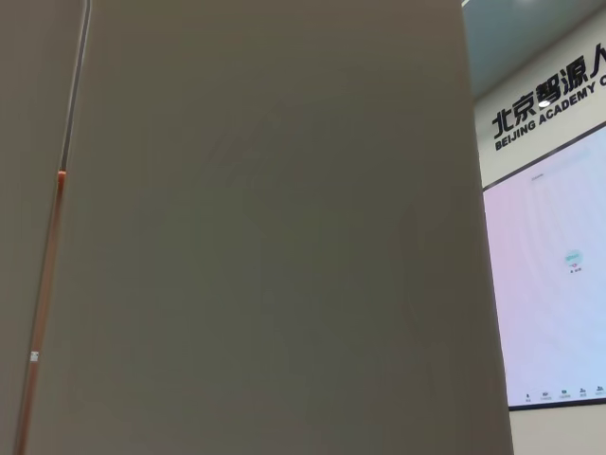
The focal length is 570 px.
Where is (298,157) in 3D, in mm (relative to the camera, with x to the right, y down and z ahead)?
(-10, -63, 506)

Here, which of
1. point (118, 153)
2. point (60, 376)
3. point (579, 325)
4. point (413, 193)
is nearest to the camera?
point (60, 376)

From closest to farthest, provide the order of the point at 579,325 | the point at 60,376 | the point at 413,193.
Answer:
1. the point at 60,376
2. the point at 413,193
3. the point at 579,325

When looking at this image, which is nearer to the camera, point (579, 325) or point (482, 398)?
point (482, 398)

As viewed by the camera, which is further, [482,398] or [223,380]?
[482,398]

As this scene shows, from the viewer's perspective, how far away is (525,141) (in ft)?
17.954

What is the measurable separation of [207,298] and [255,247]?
5.7cm

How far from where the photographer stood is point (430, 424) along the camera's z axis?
482mm

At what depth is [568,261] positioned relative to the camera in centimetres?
519.5

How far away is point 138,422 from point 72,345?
0.225ft

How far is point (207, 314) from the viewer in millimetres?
434

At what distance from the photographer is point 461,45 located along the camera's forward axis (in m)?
0.626

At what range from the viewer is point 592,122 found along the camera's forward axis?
4.984m

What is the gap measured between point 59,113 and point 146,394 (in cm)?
21.9

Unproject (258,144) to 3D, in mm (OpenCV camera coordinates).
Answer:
(-44, -73, 493)

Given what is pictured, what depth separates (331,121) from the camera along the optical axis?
1.739 feet

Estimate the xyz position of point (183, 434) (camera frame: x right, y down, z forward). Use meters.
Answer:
(-0.088, 0.143, 0.402)

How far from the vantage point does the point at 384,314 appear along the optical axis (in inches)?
19.50

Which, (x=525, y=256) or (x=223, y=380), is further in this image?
(x=525, y=256)

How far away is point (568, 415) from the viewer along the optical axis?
5333 millimetres

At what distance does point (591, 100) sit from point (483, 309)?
5.178 meters

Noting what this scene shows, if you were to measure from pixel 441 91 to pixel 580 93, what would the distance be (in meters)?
5.174
